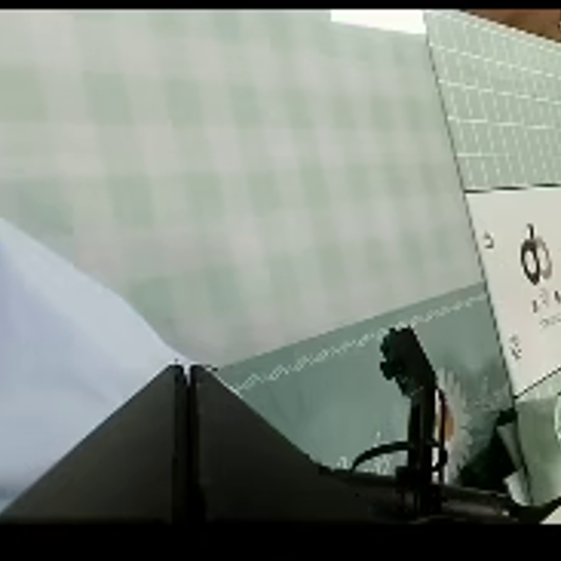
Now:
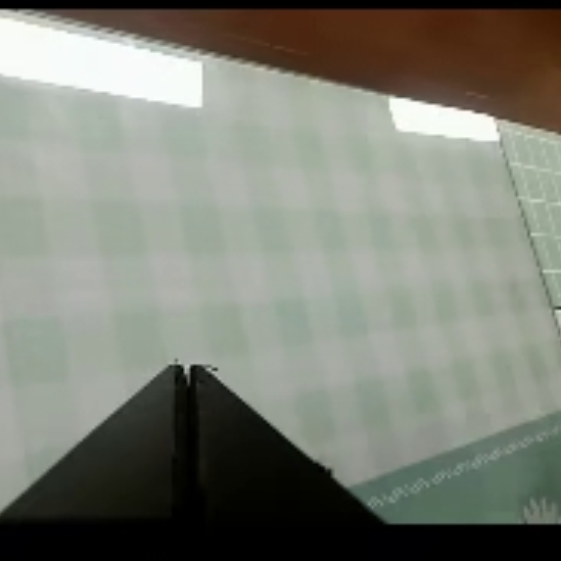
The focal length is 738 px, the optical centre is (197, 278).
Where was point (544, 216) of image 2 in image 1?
[461, 99]
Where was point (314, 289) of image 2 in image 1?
[229, 165]
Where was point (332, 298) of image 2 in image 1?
[248, 175]
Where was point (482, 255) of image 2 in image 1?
[399, 137]
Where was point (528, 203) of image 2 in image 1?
[447, 87]
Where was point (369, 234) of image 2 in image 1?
[287, 111]
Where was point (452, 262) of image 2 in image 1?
[369, 142]
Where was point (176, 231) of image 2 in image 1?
[85, 101]
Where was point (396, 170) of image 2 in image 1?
[317, 46]
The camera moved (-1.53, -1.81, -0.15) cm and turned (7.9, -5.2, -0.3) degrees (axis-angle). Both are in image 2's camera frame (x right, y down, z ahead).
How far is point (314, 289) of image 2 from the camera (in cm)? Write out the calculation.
In image 1: (229, 165)
Lens distortion: small
Without the rotation = (229, 165) rotated by (-7.9, 5.2, 0.3) degrees = (296, 268)
Disparity in y = 268 - 289 = -21 px
Pixels from centre = 268 - 278 = -10 px
Depth = (focal length * move down - pixels from centre * move ahead) / disparity = (738 * (-1.81) - (-10) * (-0.15)) / (-21) = (-1335.78 - 1.5) / (-21) = -1337.28 / (-21) = 63.7 cm
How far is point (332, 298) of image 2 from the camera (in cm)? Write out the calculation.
In image 1: (248, 175)
Lens distortion: small
Without the rotation = (248, 175) rotated by (-7.9, 5.2, 0.3) degrees = (315, 277)
Disparity in y = 277 - 298 = -21 px
Pixels from centre = 277 - 278 = -1 px
Depth = (focal length * move down - pixels from centre * move ahead) / disparity = (738 * (-1.81) - (-1) * (-0.15)) / (-21) = (-1335.78 - 0.15) / (-21) = -1335.93 / (-21) = 63.6 cm
